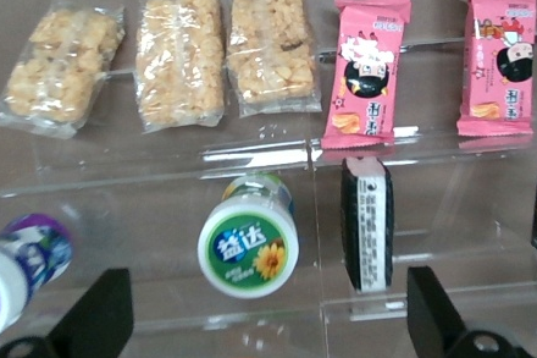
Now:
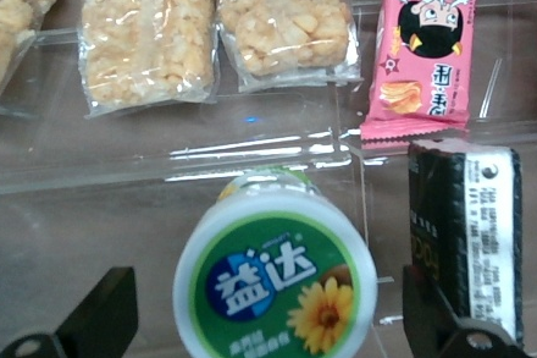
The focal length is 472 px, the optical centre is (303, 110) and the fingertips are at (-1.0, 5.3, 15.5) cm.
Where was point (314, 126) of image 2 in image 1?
[295, 134]
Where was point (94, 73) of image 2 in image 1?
[146, 105]
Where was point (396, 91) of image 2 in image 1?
[342, 119]
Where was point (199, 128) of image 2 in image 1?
[217, 135]
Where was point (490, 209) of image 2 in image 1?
[371, 207]
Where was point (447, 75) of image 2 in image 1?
[377, 109]
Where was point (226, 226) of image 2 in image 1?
[222, 218]
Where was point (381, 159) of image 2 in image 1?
[326, 167]
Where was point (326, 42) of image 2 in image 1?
[297, 86]
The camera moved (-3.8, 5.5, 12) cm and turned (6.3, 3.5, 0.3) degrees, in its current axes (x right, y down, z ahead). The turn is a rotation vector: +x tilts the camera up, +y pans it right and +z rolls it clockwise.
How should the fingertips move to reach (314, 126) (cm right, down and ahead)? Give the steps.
Match in image 1: (295, 134)
Lens distortion: small
Corrected for the turn = (295, 134) rotated by (-6.3, -3.5, -0.3) degrees = (266, 187)
Shift in y = 187 - 126 = 61 px
Pixels from centre = 187 - 110 = 77 px
Depth = (focal length * move down - pixels from centre * move ahead) / shift = (472 * 5.5 - 77 * 12) / 61 = (2596 - 924) / 61 = 1672 / 61 = 27.4 cm
Right of the camera = (x - centre x) * depth / focal length = (314 - 303) * 27.4 / 472 = 0.6 cm
Down from the camera = (y - centre y) * depth / focal length = (126 - 110) * 27.4 / 472 = 0.9 cm
Offset = (right, down, depth) - fingertips = (0.6, 0.9, 27.4) - (-1.0, 5.3, 15.5) = (1.6, -4.4, 11.9) cm
Between the fingers? no
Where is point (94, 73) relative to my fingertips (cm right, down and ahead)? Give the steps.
Match in image 1: (146, 105)
Lens distortion: small
Corrected for the turn = (146, 105) rotated by (-6.3, -3.5, -0.3) degrees = (112, 158)
Shift in y = 158 - 73 = 85 px
Pixels from centre = 158 - 110 = 48 px
Depth = (focal length * move down - pixels from centre * move ahead) / shift = (472 * 5.5 - 48 * 12) / 85 = (2596 - 576) / 85 = 2020 / 85 = 23.8 cm
Right of the camera = (x - centre x) * depth / focal length = (94 - 303) * 23.8 / 472 = -10.5 cm
Down from the camera = (y - centre y) * depth / focal length = (73 - 110) * 23.8 / 472 = -1.9 cm
Offset = (right, down, depth) - fingertips = (-10.5, -1.9, 23.8) - (-1.0, 5.3, 15.5) = (-9.5, -7.2, 8.3) cm
Between the fingers? no
